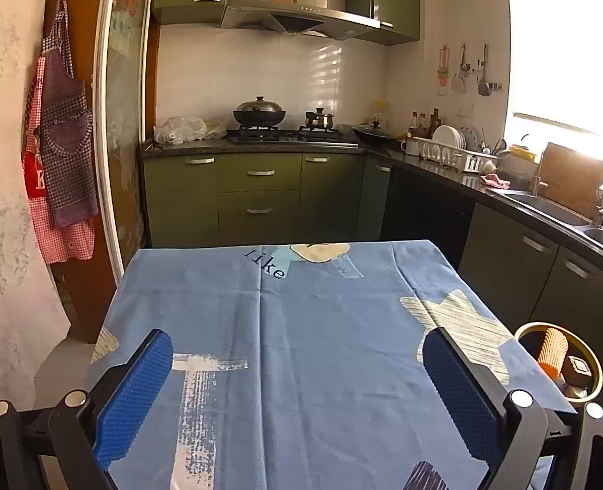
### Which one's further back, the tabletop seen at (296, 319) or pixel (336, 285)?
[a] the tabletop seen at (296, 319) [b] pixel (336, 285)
b

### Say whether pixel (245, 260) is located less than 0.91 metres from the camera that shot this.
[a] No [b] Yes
b

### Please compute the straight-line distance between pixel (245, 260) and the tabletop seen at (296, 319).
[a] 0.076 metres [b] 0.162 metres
b

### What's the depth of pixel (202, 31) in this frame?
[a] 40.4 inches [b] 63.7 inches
b

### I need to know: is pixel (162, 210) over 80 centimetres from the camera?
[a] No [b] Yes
b

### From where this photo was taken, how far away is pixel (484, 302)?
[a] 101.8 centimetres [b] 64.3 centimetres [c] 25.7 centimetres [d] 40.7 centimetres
a

